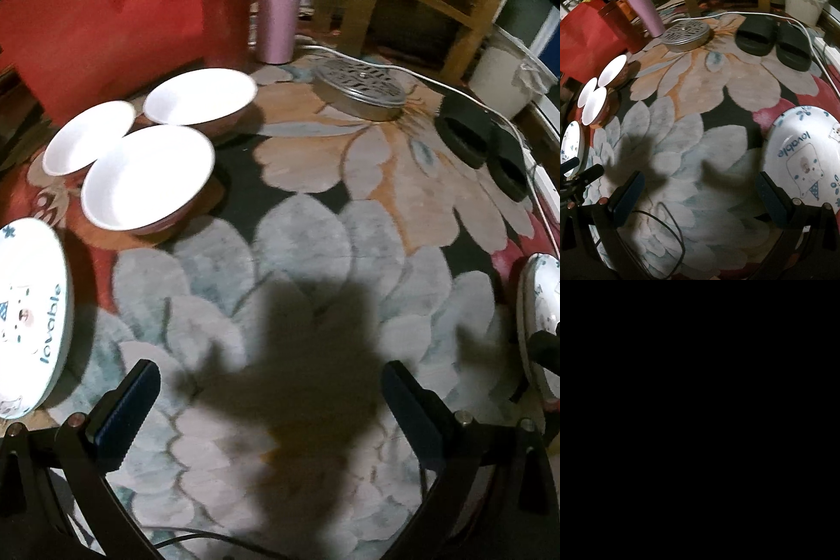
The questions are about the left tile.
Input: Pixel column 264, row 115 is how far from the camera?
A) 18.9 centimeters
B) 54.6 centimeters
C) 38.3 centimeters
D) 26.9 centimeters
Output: D)
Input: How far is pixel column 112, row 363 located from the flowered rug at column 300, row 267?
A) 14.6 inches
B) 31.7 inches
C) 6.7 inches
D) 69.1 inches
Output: C)
